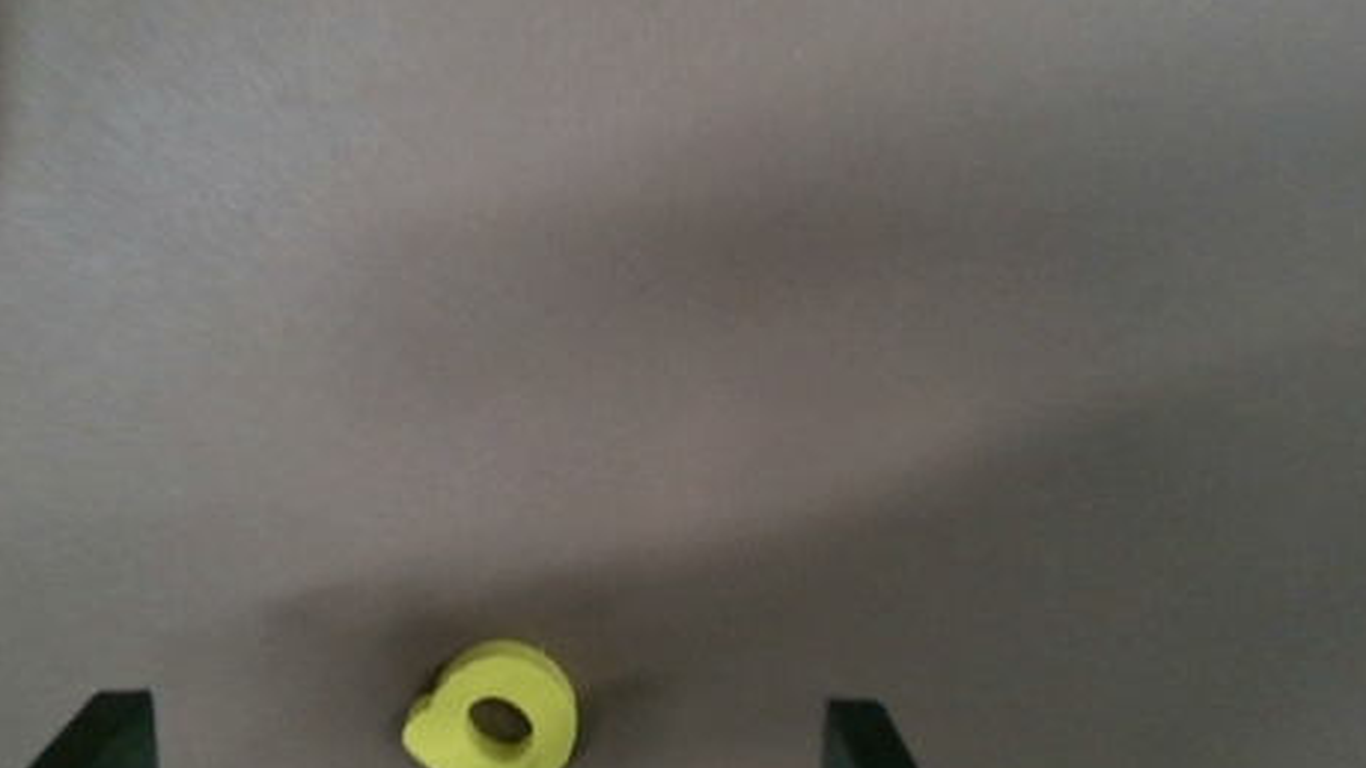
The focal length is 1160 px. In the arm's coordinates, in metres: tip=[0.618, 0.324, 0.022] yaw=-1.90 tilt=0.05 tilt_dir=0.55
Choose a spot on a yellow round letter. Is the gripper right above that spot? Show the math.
Yellow round letter: pixel (495, 727)
Where the gripper would land: (514, 664)
Gap right in the picture ≈ -0.005 m
Gap up in the picture ≈ -0.013 m
Picture right, in the arm's axes = (cos(yaw), sin(yaw)) = (cos(-1.90), sin(-1.90)) = (-0.323, -0.946)
Picture up, in the arm's axes = (-sin(yaw), cos(yaw)) = (0.946, -0.323)
Move = gap right * picture right + gap up * picture up = -0.005 * (-0.323, -0.946) + (-0.013) * (0.946, -0.323) = (-0.011, 0.009) m
New position = tip + move = (0.618, 0.324) + (-0.011, 0.009) = (0.607, 0.333) m
Length of the move = sqrt((-0.011)^2 + 0.009^2) = 0.014 m
Lined up (within 0.02 m)? 0.014 < 0.02, so yes
